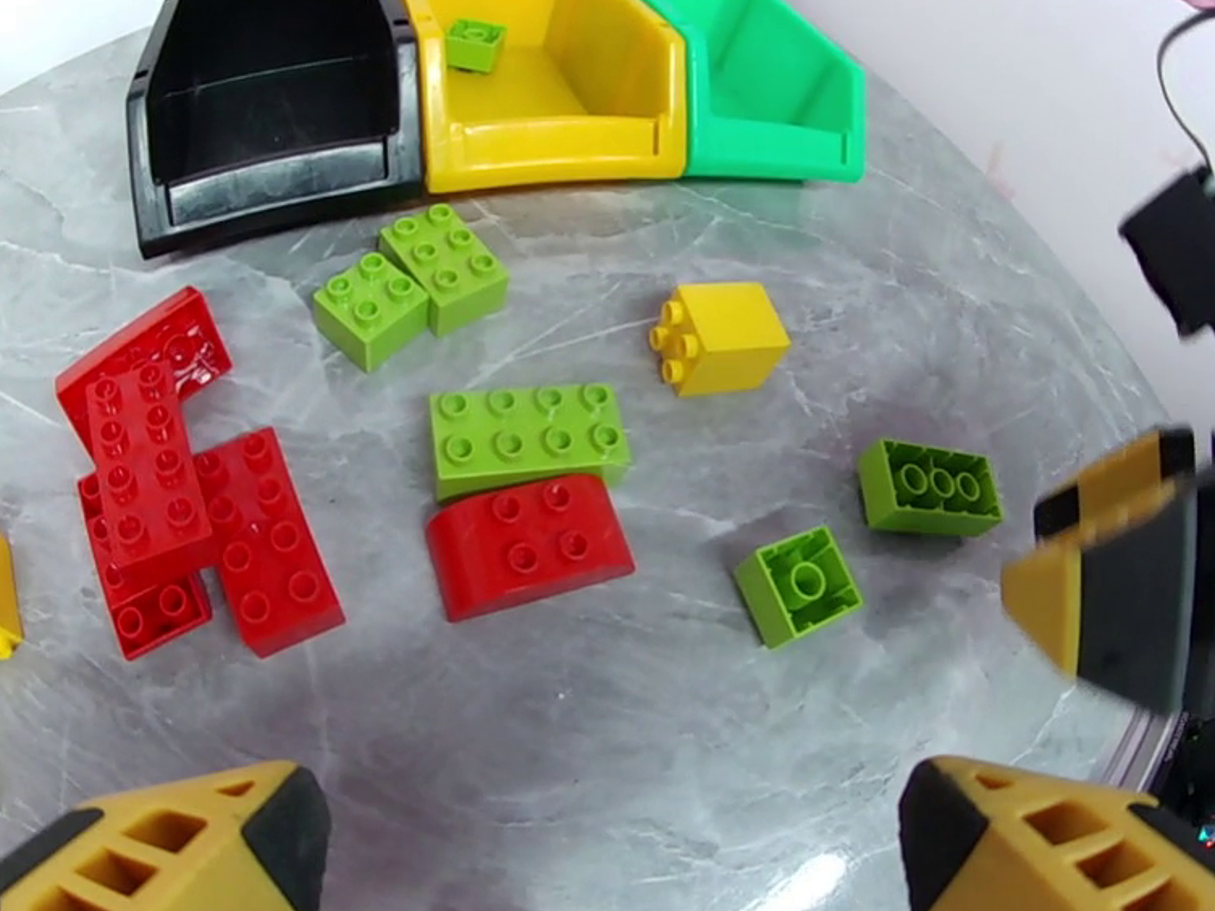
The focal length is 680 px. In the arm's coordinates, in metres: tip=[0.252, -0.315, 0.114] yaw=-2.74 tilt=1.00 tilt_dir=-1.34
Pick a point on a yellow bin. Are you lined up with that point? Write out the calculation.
Yellow bin: at (540, 128)
Spot straight below the gripper: (526, 806)
Offset right in the image: about -0.019 m (measured in the arm's xy plane; from this camera angle, the point appears right of the landing spot)
Offset up in the image: about 0.249 m
Image right, in the arm's axes = (cos(yaw), sin(yaw)) = (cos(-2.74), sin(-2.74)) = (-0.920, -0.391)
Image up, in the arm's axes = (-sin(yaw), cos(yaw)) = (0.391, -0.920)
Move = offset right * image right + offset up * image up = -0.019 * (-0.920, -0.391) + 0.249 * (0.391, -0.920) = (0.115, -0.222) m
Target = tip + move = (0.252, -0.315) + (0.115, -0.222) = (0.367, -0.537) m
Length of the move = sqrt(0.115^2 + (-0.222)^2) = 0.250 m
Lined up (within 0.02 m)? 0.250 >= 0.02, so no
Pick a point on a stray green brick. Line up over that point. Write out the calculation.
Stray green brick: at (474, 42)
Spot straight below the gripper: (526, 806)
Offset right in the image: about -0.064 m
Offset up in the image: about 0.356 m
Image right, in the arm's axes = (cos(yaw), sin(yaw)) = (cos(-2.74), sin(-2.74)) = (-0.920, -0.391)
Image up, in the arm's axes = (-sin(yaw), cos(yaw)) = (0.391, -0.920)
Move = offset right * image right + offset up * image up = -0.064 * (-0.920, -0.391) + 0.356 * (0.391, -0.920) = (0.198, -0.302) m
Target = tip + move = (0.252, -0.315) + (0.198, -0.302) = (0.450, -0.617) m
Length of the move = sqrt(0.198^2 + (-0.302)^2) = 0.361 m
Lined up before the move (within 0.02 m)? 0.361 >= 0.02, so no
